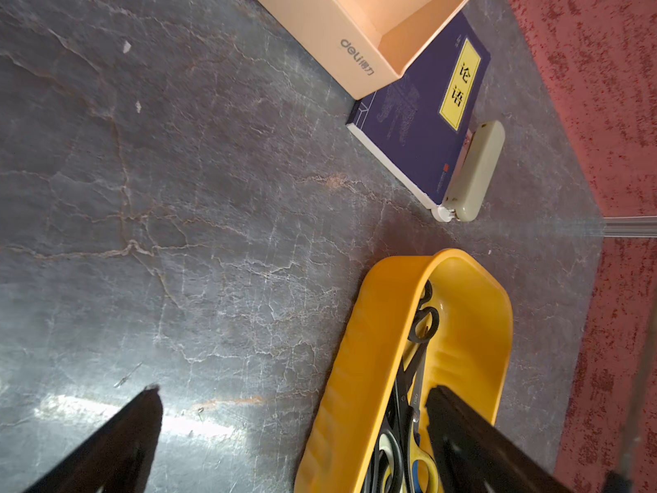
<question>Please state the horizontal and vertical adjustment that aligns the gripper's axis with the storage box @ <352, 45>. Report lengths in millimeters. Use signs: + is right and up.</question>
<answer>[40, 116]</answer>
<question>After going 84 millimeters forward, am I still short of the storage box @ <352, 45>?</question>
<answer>Yes.</answer>
